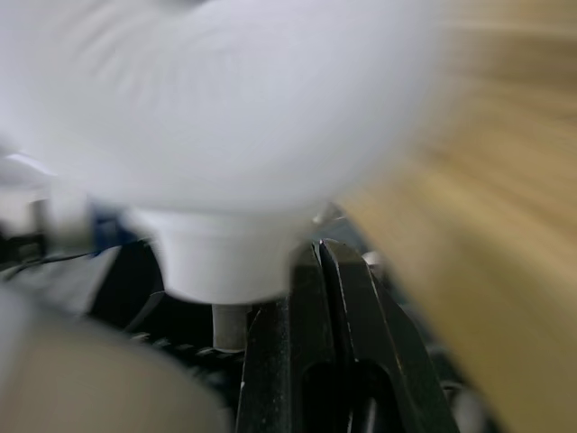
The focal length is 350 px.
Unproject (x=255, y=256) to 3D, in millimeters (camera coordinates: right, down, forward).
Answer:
(-6, 8, 69)

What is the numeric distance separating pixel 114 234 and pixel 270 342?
25.7cm

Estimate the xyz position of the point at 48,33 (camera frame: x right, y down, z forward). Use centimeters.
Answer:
(-4.7, -3.6, 6.8)

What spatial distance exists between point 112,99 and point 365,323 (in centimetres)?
6.9

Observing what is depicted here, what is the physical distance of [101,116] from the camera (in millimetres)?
76

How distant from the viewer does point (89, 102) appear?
0.075 m

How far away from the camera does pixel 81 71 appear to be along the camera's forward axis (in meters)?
0.072

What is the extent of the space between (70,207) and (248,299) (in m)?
0.251

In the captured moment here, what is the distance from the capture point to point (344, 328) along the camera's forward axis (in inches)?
2.44

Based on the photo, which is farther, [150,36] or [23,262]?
[23,262]

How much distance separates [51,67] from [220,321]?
0.063 m

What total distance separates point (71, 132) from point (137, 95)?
0.063 feet

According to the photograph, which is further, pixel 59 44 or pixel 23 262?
pixel 23 262

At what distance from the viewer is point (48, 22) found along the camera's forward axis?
6.7 cm

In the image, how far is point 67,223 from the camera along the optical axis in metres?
0.263

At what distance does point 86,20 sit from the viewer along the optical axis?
68 mm

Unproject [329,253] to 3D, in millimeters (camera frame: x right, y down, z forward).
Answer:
(9, 8, 77)

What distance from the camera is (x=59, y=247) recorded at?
10.34 inches

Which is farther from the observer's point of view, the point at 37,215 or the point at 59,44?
the point at 37,215

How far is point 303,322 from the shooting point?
6.4cm
